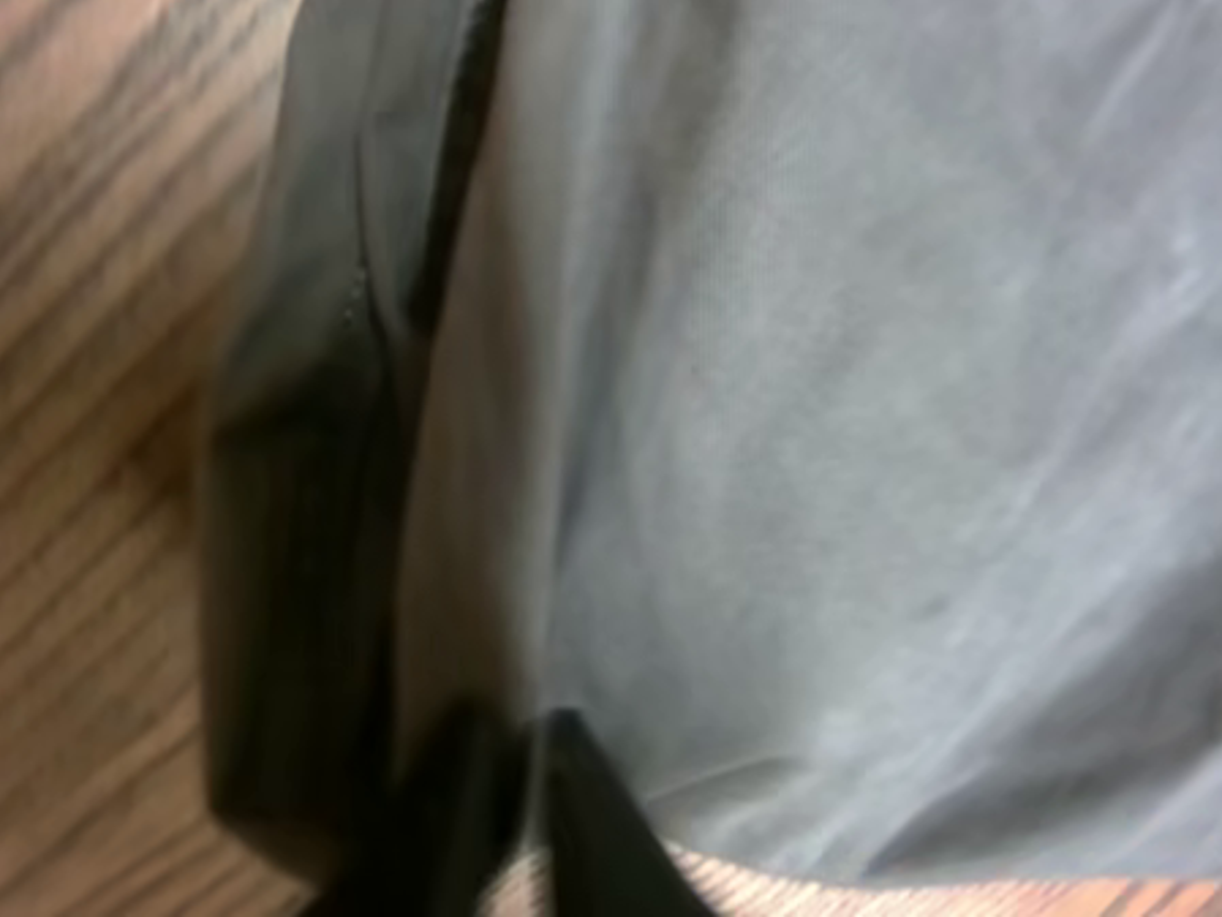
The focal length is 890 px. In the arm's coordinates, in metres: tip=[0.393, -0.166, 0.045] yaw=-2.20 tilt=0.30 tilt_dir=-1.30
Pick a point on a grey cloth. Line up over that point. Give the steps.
Grey cloth: pixel (858, 450)
Going straight down, the gripper lands at: (464, 594)
Error right in the image ≈ 0.066 m
Error up in the image ≈ 0.020 m
Image right, in the arm's axes = (cos(yaw), sin(yaw)) = (cos(-2.20), sin(-2.20)) = (-0.589, -0.808)
Image up, in the arm's axes = (-sin(yaw), cos(yaw)) = (0.808, -0.589)
Move = error right × image right + error up × image up = 0.066 × (-0.589, -0.808) + 0.020 × (0.808, -0.589) = (-0.023, -0.065) m
Goal = tip + move = (0.393, -0.166) + (-0.023, -0.065) = (0.370, -0.231) m
Distance to move = √((-0.023)² + (-0.065)²) = 0.069 m
Lined up before moving (within 0.02 m)? 0.069 ≥ 0.02, so no
